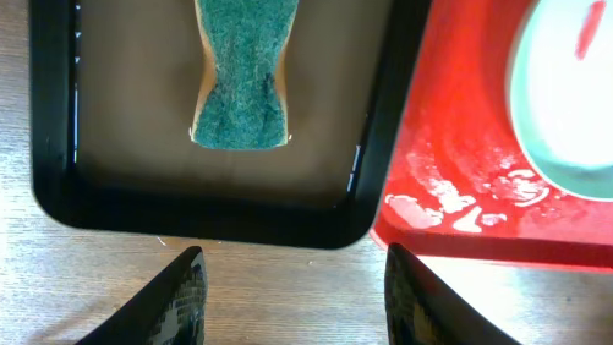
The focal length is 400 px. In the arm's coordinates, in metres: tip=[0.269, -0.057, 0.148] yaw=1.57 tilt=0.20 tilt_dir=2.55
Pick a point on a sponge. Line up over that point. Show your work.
Sponge: at (244, 3)
Going straight down, the gripper lands at: (270, 119)
Offset right in the picture ≈ -0.013 m
Offset up in the picture ≈ 0.060 m
Picture right, in the arm's axes = (cos(yaw), sin(yaw)) = (cos(1.57), sin(1.57)) = (0.001, 1.000)
Picture up, in the arm's axes = (-sin(yaw), cos(yaw)) = (-1.000, 0.001)
Move = offset right * picture right + offset up * picture up = -0.013 * (0.001, 1.000) + 0.060 * (-1.000, 0.001) = (-0.060, -0.013) m
Target = tip + move = (0.269, -0.057) + (-0.060, -0.013) = (0.209, -0.070) m
Distance to move = sqrt((-0.060)^2 + (-0.013)^2) = 0.061 m
Lined up before moving (within 0.02 m)? 0.061 >= 0.02, so no
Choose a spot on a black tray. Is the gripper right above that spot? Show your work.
Black tray: at (86, 204)
Going straight down, the gripper lands at: (270, 119)
Offset right in the picture ≈ -0.108 m
Offset up in the picture ≈ -0.054 m
Picture right, in the arm's axes = (cos(yaw), sin(yaw)) = (cos(1.57), sin(1.57)) = (0.001, 1.000)
Picture up, in the arm's axes = (-sin(yaw), cos(yaw)) = (-1.000, 0.001)
Move = offset right * picture right + offset up * picture up = -0.108 * (0.001, 1.000) + (-0.054) * (-1.000, 0.001) = (0.054, -0.108) m
Target = tip + move = (0.269, -0.057) + (0.054, -0.108) = (0.323, -0.165) m
Distance to move = sqrt(0.054^2 + (-0.108)^2) = 0.121 m
Lined up (within 0.02 m)? 0.121 >= 0.02, so no
